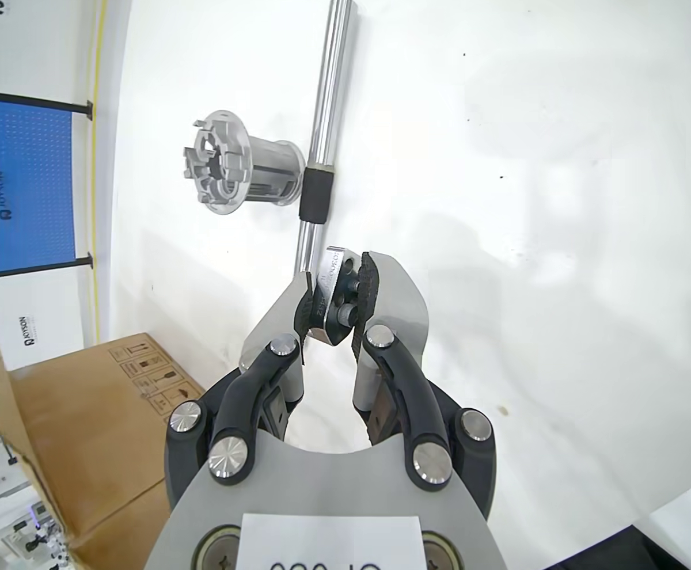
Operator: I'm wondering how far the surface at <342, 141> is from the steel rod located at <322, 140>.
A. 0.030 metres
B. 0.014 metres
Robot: B
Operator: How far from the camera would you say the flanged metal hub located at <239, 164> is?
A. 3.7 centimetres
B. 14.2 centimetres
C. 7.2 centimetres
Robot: B
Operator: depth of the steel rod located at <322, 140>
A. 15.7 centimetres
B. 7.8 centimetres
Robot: A
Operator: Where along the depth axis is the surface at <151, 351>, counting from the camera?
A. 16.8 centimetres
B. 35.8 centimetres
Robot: B
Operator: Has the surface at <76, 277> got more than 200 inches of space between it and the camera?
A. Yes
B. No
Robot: B
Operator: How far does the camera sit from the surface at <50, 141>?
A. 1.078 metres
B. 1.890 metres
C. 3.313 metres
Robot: B
